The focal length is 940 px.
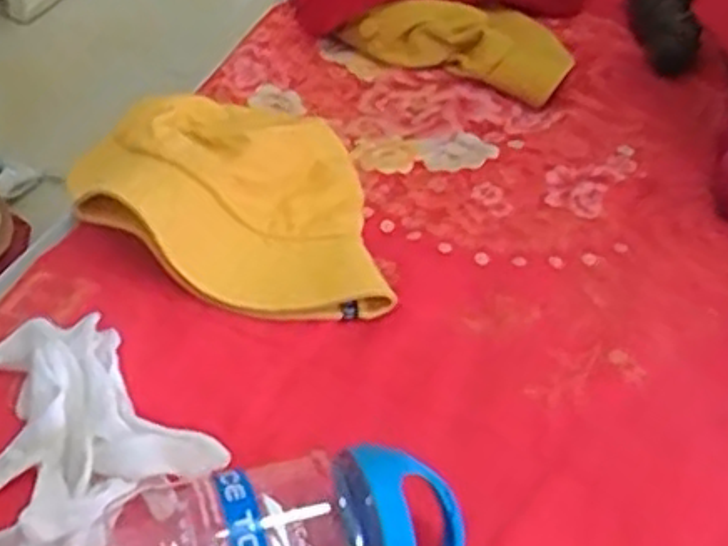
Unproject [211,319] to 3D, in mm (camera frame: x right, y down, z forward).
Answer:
(-96, 29, 592)

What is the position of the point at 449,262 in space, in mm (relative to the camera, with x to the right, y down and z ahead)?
(59, -7, 651)

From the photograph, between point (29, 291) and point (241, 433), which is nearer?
point (241, 433)

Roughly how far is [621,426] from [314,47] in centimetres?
41.0

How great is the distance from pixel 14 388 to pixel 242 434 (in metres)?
0.138

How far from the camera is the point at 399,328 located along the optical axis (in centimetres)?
61.0

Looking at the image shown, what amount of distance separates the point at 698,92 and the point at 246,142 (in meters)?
0.415

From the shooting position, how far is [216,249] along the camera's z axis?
611 mm

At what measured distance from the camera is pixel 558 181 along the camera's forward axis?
0.720 metres

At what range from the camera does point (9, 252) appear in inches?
51.47

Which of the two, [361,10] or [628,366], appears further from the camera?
[361,10]

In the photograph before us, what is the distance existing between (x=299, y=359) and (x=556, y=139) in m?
0.295

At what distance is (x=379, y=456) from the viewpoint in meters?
0.474

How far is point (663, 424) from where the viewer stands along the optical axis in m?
0.574

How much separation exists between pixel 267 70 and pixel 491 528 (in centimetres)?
41.8

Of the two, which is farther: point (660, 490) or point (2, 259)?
point (2, 259)

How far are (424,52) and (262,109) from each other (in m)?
0.161

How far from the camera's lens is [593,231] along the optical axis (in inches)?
26.96

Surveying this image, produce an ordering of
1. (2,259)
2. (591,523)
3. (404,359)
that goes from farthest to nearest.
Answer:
(2,259)
(404,359)
(591,523)

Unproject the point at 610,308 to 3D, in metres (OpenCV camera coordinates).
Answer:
(0.161, 0.022, 0.632)

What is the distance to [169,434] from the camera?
0.522 metres

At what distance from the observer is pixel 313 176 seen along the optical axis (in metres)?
0.679

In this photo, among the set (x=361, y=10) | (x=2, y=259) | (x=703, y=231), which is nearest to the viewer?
(x=703, y=231)
